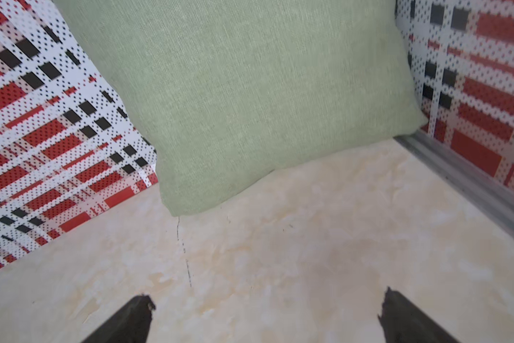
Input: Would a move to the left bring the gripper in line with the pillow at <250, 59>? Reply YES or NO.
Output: YES
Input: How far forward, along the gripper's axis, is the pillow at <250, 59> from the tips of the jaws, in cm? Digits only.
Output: 23.2
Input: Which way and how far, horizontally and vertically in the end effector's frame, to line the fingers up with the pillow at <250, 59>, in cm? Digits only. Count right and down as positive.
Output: -1.7, -7.6
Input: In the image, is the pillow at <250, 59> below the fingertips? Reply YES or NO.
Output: NO
